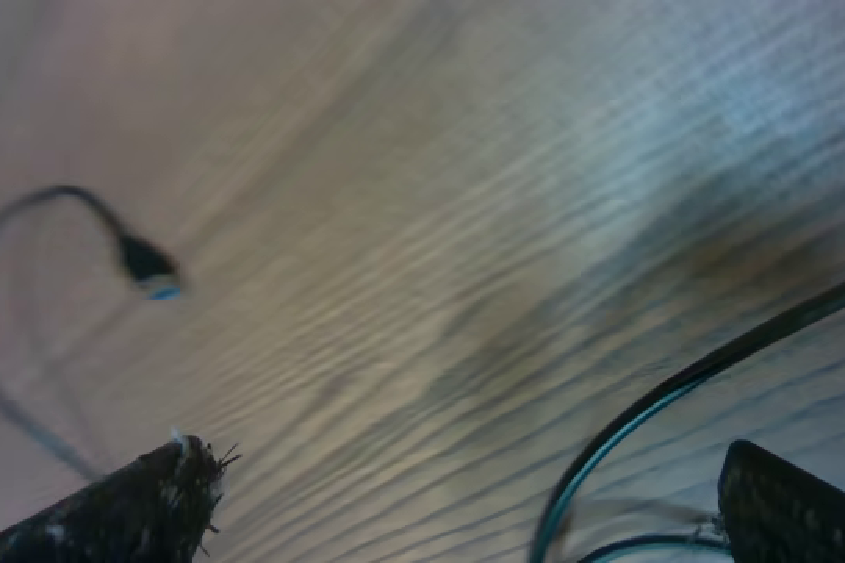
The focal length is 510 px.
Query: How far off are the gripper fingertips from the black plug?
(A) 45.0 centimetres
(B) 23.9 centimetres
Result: B
